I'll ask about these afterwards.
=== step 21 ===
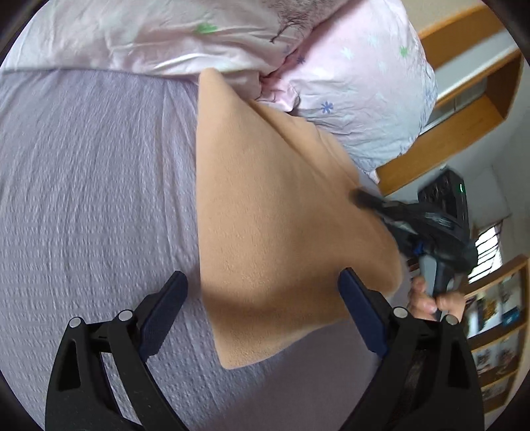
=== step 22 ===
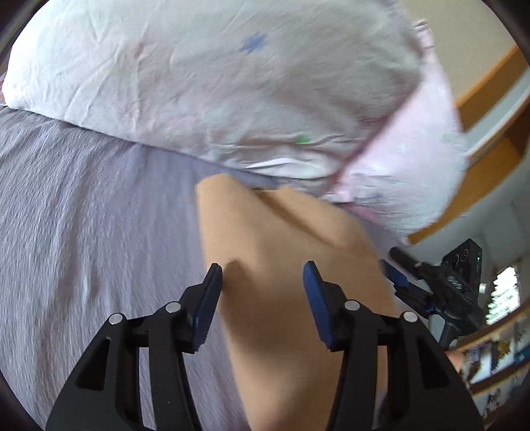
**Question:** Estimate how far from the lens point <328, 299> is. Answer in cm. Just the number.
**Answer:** 8.3

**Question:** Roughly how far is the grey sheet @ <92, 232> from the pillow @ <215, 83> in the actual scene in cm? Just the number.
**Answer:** 14.5

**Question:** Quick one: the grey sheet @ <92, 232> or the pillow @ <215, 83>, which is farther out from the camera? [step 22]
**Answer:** pillow

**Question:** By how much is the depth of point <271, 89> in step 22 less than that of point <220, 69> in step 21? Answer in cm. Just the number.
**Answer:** 2.5

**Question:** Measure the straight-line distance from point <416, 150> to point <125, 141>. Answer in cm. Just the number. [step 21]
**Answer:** 184.4

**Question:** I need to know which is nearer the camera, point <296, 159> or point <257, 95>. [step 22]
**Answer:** point <257, 95>

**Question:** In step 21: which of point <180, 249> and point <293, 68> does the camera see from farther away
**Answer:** point <293, 68>

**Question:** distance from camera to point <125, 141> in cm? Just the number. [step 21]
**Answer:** 12.0

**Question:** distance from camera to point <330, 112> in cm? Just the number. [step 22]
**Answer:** 20.2

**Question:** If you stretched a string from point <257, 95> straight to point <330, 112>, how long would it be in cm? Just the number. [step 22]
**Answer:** 9.4

